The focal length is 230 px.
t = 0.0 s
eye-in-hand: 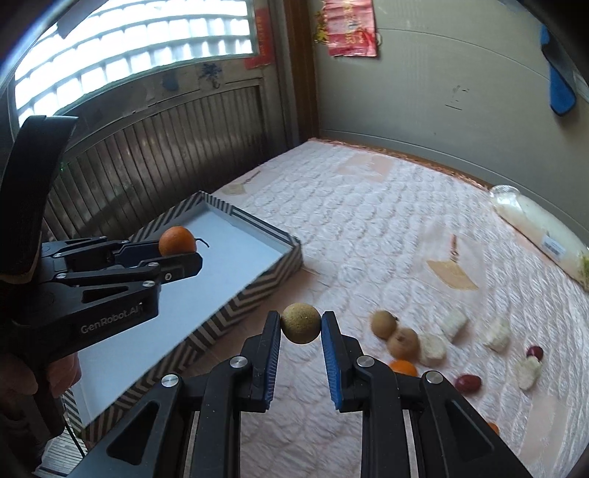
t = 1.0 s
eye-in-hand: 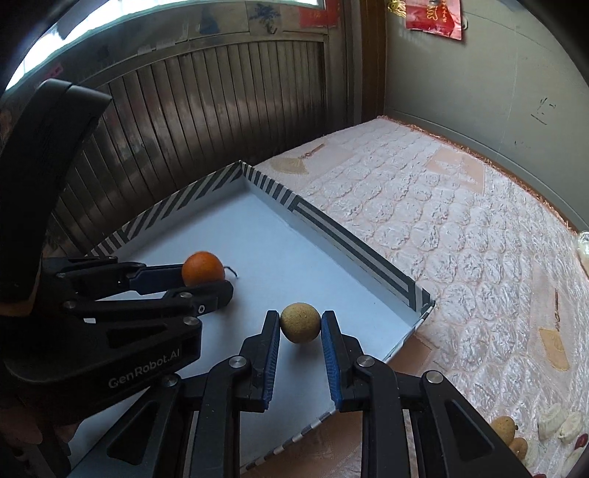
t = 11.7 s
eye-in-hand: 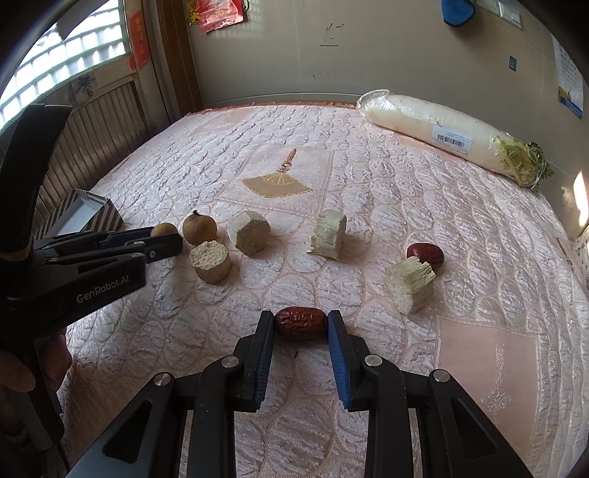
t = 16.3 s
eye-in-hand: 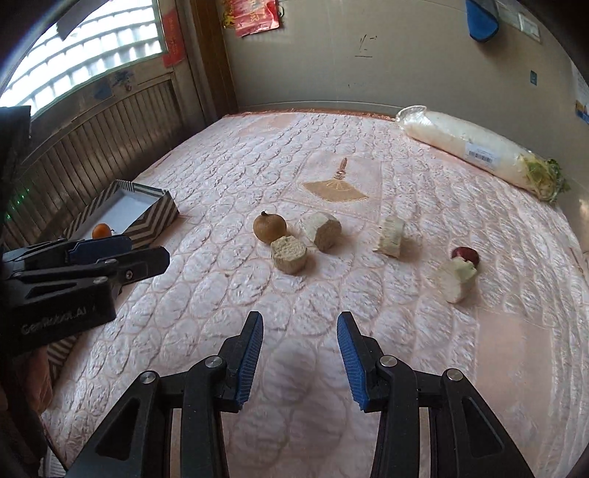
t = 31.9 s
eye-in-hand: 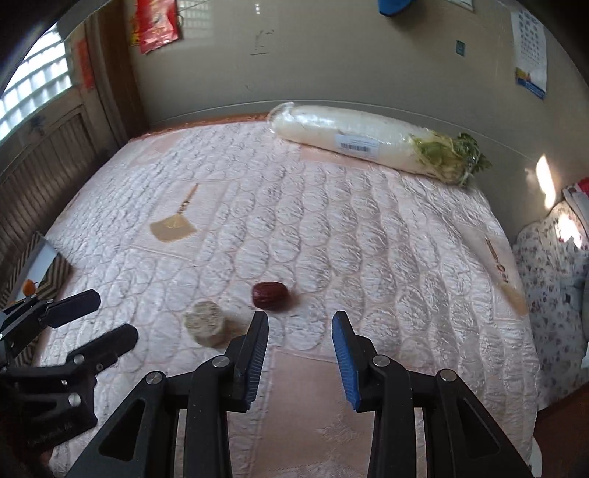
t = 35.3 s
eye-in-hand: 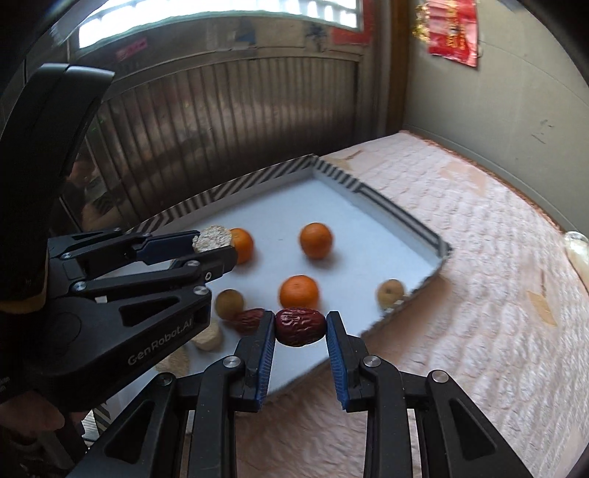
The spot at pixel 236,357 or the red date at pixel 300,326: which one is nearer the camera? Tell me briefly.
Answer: The spot at pixel 236,357 sits closer.
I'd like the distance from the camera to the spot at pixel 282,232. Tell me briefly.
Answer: I'd say 23.9 cm.
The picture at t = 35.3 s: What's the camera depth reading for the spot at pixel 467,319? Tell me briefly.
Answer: Maybe 16.0 cm.
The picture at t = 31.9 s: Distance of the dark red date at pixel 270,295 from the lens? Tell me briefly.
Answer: 16.2 cm or so.
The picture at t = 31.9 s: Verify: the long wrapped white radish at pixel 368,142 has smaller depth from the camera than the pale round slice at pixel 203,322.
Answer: no
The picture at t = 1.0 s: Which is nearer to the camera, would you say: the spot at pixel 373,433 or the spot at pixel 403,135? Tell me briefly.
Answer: Pretty sure it's the spot at pixel 373,433.
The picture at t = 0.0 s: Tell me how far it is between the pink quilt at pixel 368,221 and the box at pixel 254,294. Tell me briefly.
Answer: Around 19.4 cm.
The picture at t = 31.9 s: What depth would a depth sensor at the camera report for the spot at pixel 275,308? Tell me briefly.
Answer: It's 17.1 cm away.
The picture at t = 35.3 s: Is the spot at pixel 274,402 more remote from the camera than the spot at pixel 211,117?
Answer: no
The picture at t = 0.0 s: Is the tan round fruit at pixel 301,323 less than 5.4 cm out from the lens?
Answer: no
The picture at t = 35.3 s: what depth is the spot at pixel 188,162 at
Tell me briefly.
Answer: Looks like 32.4 cm.
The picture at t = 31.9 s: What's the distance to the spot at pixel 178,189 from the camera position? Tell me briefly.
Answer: Approximately 27.6 cm.
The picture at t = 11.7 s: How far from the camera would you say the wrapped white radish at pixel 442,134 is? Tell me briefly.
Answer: Around 23.1 cm.
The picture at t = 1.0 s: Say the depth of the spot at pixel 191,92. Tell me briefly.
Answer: Roughly 25.2 cm.
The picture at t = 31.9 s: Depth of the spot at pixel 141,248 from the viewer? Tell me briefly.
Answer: It's roughly 21.6 cm from the lens.
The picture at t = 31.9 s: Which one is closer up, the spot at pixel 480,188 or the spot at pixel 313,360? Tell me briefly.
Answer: The spot at pixel 313,360.
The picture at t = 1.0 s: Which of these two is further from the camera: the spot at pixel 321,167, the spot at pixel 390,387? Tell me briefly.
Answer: Farther: the spot at pixel 321,167
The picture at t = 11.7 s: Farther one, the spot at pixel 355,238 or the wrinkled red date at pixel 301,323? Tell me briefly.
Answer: The spot at pixel 355,238 is more distant.
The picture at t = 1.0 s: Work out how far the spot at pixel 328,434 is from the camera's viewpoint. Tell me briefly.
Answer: The camera is 10.0 cm from the spot at pixel 328,434.
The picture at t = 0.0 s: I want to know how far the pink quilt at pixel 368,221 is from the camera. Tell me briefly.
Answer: 30.8 cm.
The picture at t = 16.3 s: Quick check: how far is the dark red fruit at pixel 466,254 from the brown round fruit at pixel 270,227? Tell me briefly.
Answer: About 16.6 cm.
